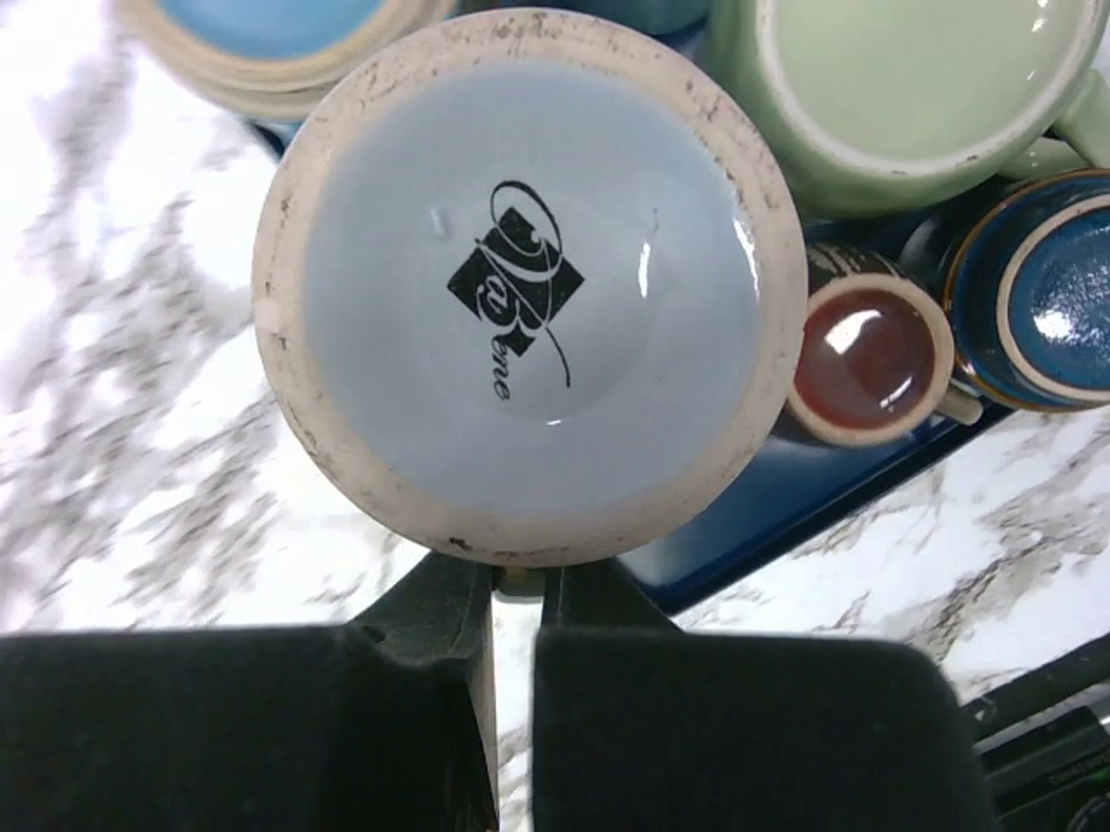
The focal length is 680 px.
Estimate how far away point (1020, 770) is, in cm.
28.6
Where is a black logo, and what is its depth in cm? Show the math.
Position in the image: (517, 278)
Edges: (474, 312), (573, 267)
Span in pixels = sqrt((573 - 474)**2 + (312 - 267)**2) = 109 px
True span ~ 1.4 cm
Depth = focal length * true span / span in pixels = 680 * 1.4 / 109 = 8.7 cm
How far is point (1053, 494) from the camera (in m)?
0.255
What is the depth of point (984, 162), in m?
0.152
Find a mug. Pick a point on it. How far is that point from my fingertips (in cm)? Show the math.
Where the fingertips would meet: at (531, 509), depth ~ 14.9 cm
Mug: at (529, 328), depth ~ 9.1 cm
Ahead = object depth - fingertip depth = 9.1 - 14.9 = -5.8 cm
Right of the fingertips ~ 0.2 cm
Down from the fingertips ~ -3.2 cm
Total distance = sqrt(ahead**2 + right**2 + down**2) = sqrt((-5.8)**2 + 0.2**2 + (-3.2)**2) = 6.6 cm
